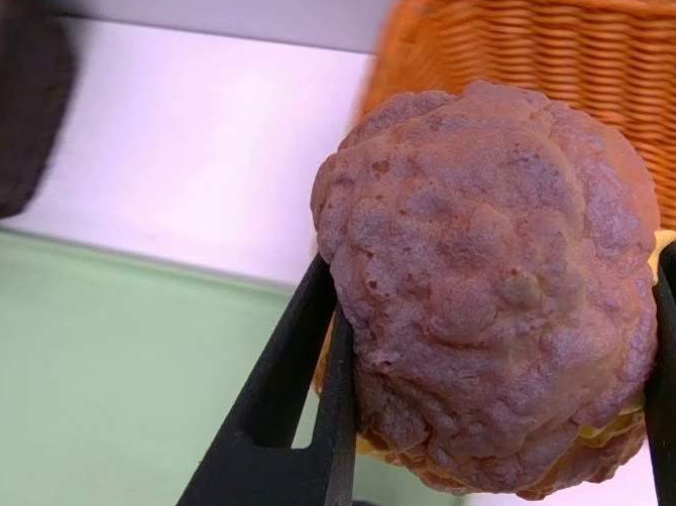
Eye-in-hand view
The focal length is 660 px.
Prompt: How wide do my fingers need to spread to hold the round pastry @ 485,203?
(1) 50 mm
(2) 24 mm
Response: 1

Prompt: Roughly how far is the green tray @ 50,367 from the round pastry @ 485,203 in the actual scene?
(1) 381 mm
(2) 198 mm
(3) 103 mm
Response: 1

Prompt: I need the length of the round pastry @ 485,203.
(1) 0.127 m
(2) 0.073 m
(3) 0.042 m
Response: 2

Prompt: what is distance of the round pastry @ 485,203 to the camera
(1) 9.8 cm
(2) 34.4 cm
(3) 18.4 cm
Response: 1

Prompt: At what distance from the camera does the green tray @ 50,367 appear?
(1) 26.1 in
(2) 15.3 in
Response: 2

